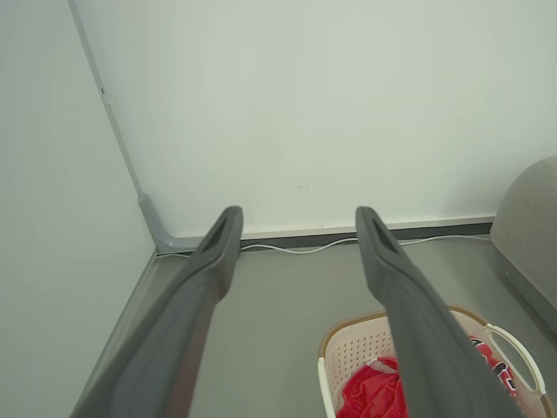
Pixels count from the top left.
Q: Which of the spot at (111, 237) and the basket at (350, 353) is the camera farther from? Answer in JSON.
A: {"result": "spot at (111, 237)"}
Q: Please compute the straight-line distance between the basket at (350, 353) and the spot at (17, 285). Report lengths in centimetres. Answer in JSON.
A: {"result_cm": 47}
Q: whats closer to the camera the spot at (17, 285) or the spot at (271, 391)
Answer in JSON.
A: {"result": "spot at (17, 285)"}
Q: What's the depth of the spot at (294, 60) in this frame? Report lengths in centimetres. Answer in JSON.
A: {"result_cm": 53}
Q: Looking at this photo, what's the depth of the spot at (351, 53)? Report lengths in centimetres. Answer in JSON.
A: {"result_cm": 53}
